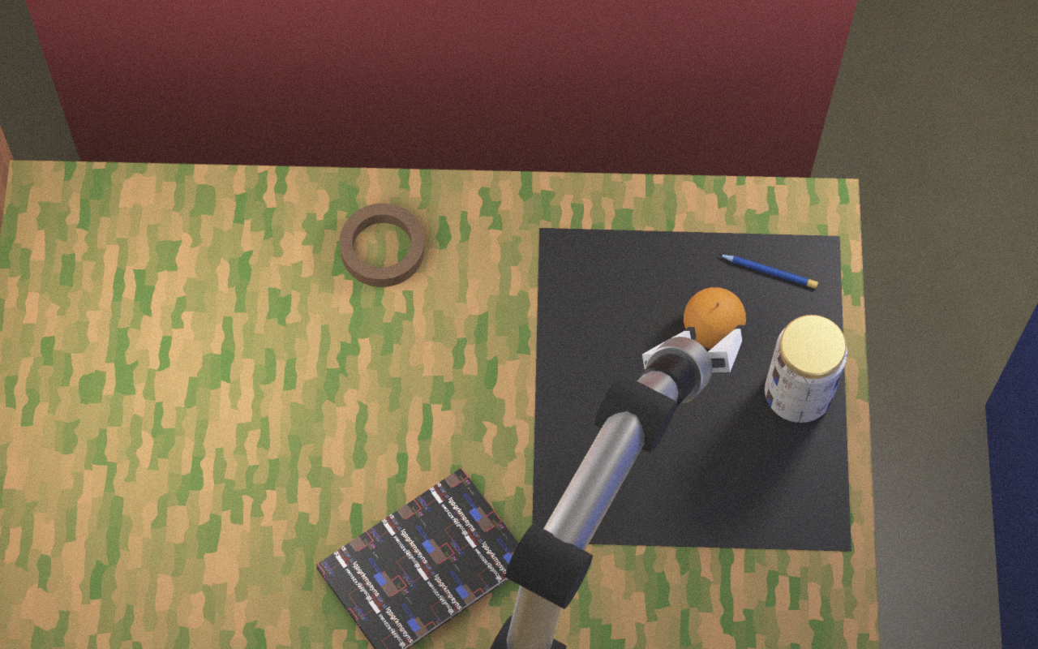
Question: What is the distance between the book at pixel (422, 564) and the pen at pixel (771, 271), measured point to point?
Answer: approx 0.59 m

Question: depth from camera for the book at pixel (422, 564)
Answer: It's about 2.76 m away.

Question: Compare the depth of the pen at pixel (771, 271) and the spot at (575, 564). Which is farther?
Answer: The pen at pixel (771, 271) lies farther out.

